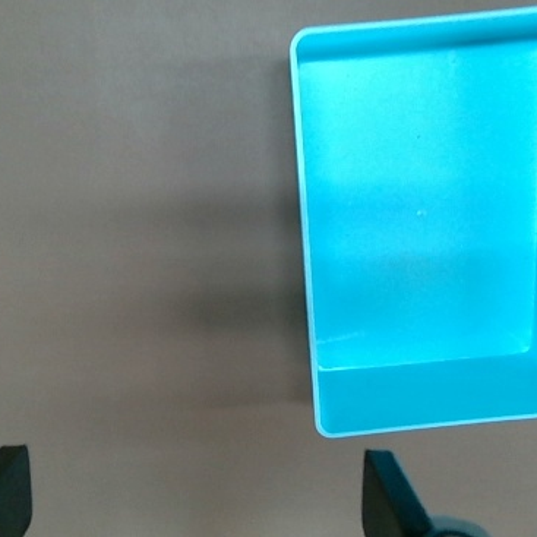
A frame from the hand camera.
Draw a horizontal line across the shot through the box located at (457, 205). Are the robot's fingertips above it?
No

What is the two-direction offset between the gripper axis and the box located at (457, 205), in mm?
Right: 215 mm, up: 66 mm

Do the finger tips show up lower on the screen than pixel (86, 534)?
No

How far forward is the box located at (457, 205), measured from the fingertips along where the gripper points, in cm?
About 36.4 cm

